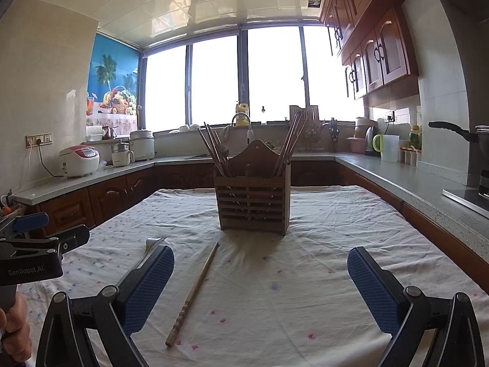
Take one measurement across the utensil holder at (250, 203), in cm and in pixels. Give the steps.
True size ≈ 15.0 cm
Edge pixels: (217, 203), (289, 199)
Apparent size = sqrt((289 - 217)^2 + (203 - 199)^2) = 72 px
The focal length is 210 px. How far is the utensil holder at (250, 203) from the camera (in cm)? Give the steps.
Depth = focal length * true size / apparent size = 210 * 15.0 / 72 = 43.8 cm
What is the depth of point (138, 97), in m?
2.17
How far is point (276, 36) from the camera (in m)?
1.90
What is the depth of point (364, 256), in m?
0.09
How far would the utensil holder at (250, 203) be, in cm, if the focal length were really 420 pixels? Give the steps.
Depth = focal length * true size / apparent size = 420 * 15.0 / 72 = 87.5 cm
